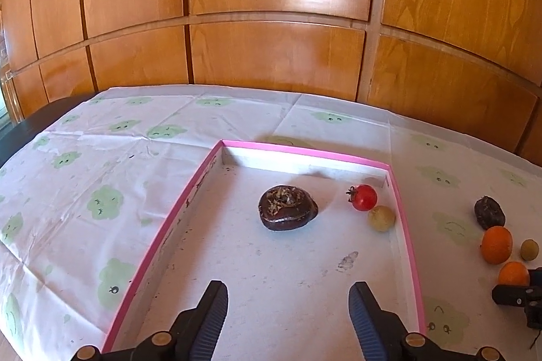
[request] The small pale fruit at (381, 217) is where the dark wrinkled fruit at (287, 208) has to end up. Which way does it move, left or right?
[reply] right
[request] which way does the shallow pink-rimmed tray at (405, 243) need to move to get to the dark wrinkled fruit at (287, 208)? left or right?
[reply] left
[request] The camera is staying still. Which way should the red fruit at (364, 197) move so it's centred from side to side in the photo?
[reply] left
[request] Please say whether the dark wrinkled fruit at (287, 208) is narrow enough for gripper fingers that open to 10 centimetres.
[reply] yes
